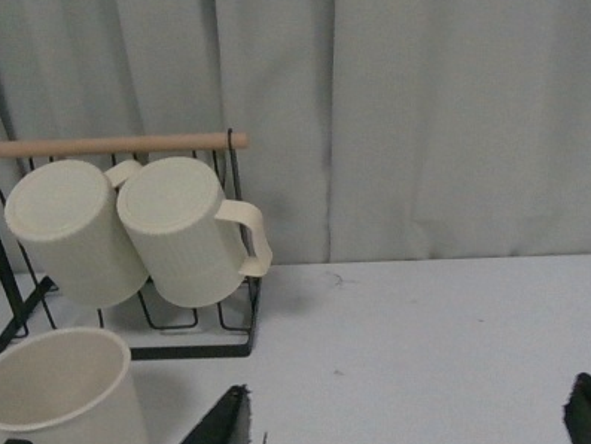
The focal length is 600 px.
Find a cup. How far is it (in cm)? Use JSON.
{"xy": [57, 394], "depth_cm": 41.7}
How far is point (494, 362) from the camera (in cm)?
50.3
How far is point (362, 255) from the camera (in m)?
0.636
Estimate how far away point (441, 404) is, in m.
0.461
